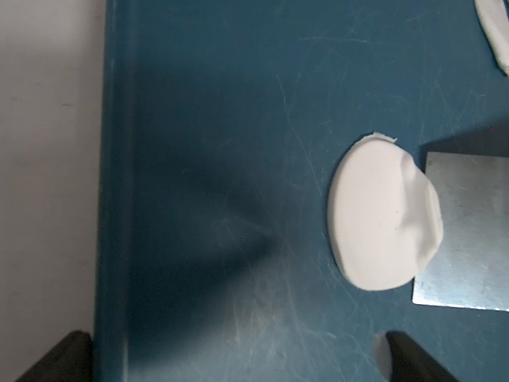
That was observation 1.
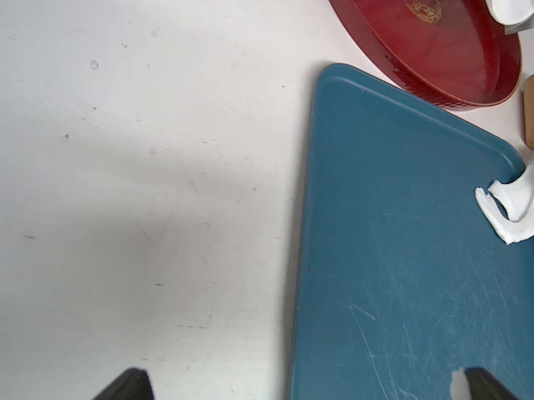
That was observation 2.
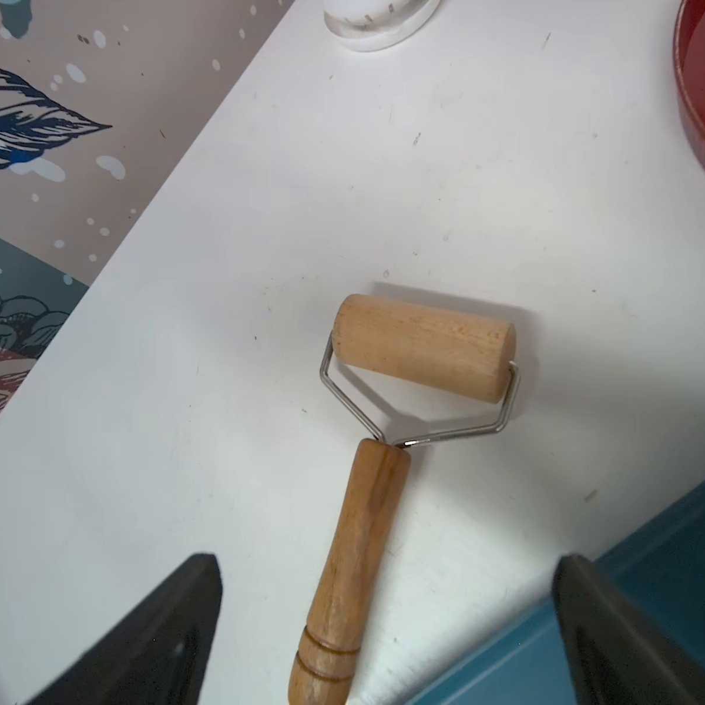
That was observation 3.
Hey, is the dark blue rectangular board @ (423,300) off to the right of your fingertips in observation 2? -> yes
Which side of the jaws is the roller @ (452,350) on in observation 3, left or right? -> right
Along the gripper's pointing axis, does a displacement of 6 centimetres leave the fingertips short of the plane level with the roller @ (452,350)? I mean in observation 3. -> yes
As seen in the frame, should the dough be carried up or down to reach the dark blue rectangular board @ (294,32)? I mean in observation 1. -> up
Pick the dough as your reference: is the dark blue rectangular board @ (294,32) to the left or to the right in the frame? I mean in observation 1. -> left
